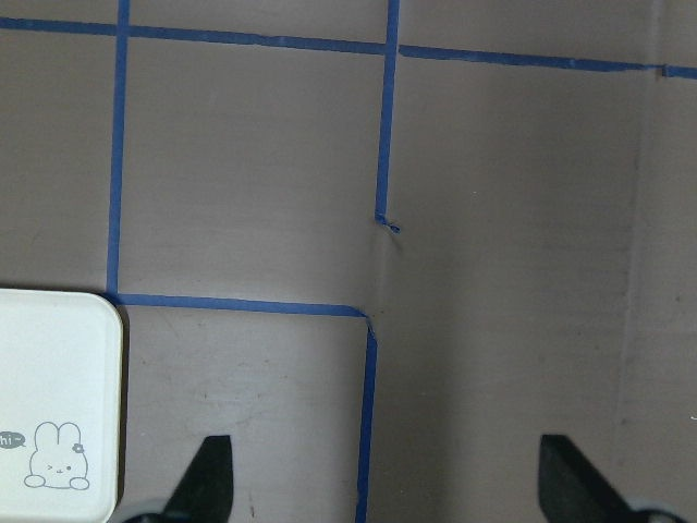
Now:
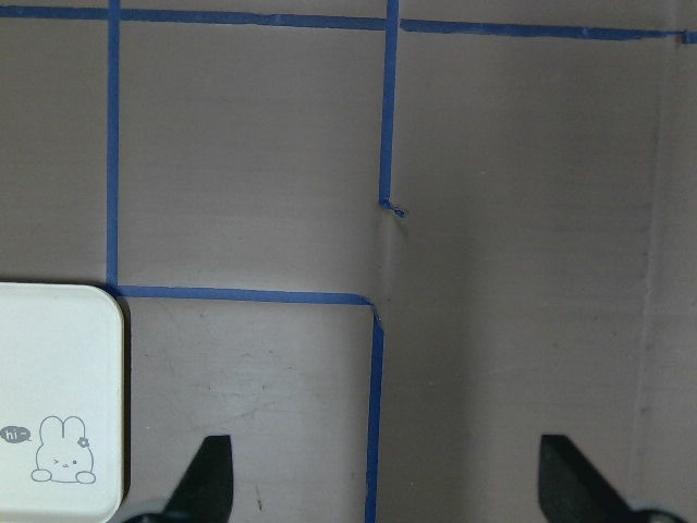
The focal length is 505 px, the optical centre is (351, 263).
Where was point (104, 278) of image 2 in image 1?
[104, 286]
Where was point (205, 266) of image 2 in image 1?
[204, 276]
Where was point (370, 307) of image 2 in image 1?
[365, 319]
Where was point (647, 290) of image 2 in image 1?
[627, 307]
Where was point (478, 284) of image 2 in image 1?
[468, 299]
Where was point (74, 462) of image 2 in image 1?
[68, 468]
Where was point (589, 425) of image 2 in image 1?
[572, 436]
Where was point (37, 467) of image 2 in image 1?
[30, 473]
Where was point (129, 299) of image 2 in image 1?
[128, 307]
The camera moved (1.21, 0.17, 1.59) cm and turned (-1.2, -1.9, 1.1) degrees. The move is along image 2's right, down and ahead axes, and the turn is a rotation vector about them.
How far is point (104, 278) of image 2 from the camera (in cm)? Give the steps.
Same point in image 1: (104, 286)
Lens distortion: small
Corrected for the turn = (104, 286) rotated by (1.2, 1.9, -1.1) degrees = (125, 280)
Parallax in x = 125 - 104 = 21 px
Pixels from centre = 125 - 351 = -226 px
Depth = (focal length * move right - pixels from centre * move ahead) / parallax = (505 * 1.21 - (-226) * 1.59) / 21 = (611.05 - (-359.34)) / 21 = 970.39 / 21 = 46.2 cm
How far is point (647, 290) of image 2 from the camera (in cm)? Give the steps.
Same point in image 1: (627, 307)
Lens distortion: small
Corrected for the turn = (627, 307) rotated by (1.2, 1.9, -1.1) degrees = (649, 292)
Parallax in x = 649 - 647 = 2 px, too small to triangulate
Depth ≈ 45.4 cm
